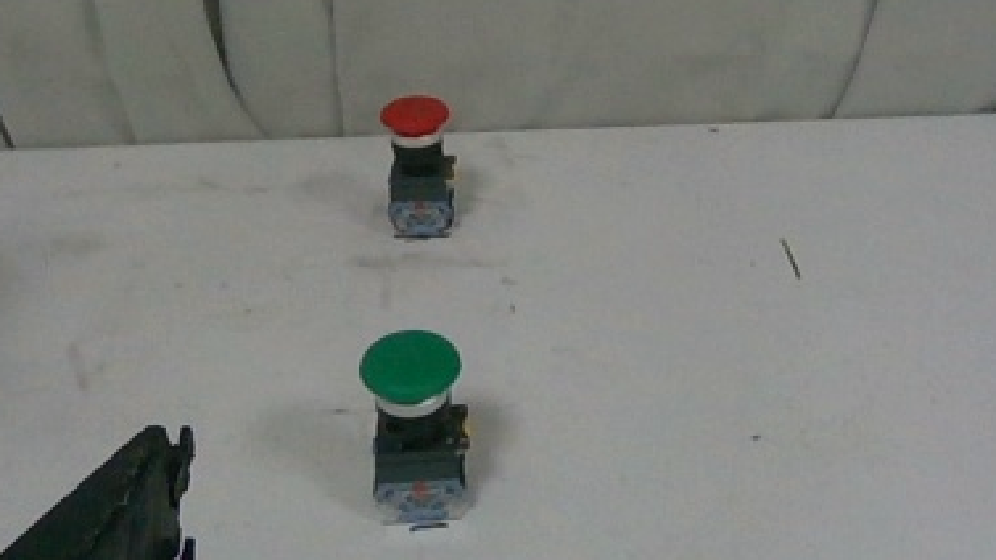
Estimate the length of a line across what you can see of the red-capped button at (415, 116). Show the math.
Real size: about 3.6 cm
Endpoints: (381, 116), (447, 116)
Size in the image = 447 - 381 = 66 px
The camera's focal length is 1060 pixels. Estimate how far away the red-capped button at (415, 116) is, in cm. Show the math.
Distance from the camera = focal length * real size / size in the image = 1060 * 3.6 / 66 = 57.8 cm
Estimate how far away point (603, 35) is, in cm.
67.0
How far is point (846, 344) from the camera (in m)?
0.519
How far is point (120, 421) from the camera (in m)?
0.490
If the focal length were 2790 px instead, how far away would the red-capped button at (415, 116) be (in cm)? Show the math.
Distance from the camera = focal length * real size / size in the image = 2790 * 3.6 / 66 = 152.2 cm
